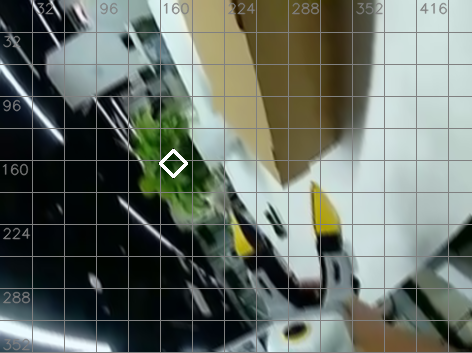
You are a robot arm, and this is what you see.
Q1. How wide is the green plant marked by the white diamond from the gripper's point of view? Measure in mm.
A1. roughly 181mm

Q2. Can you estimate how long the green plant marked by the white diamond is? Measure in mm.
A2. roughly 314mm

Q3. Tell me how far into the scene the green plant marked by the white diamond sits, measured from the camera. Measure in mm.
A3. roughly 849mm

